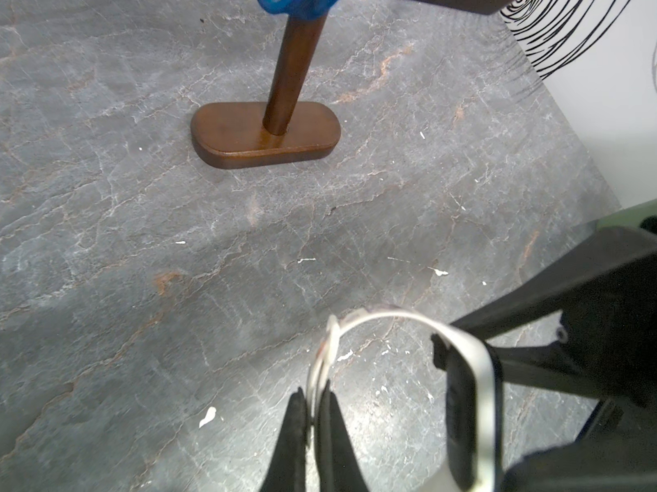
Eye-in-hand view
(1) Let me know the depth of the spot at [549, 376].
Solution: 0.118 m
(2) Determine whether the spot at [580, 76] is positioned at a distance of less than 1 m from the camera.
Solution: yep
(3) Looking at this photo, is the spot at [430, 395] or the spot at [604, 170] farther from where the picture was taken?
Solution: the spot at [604, 170]
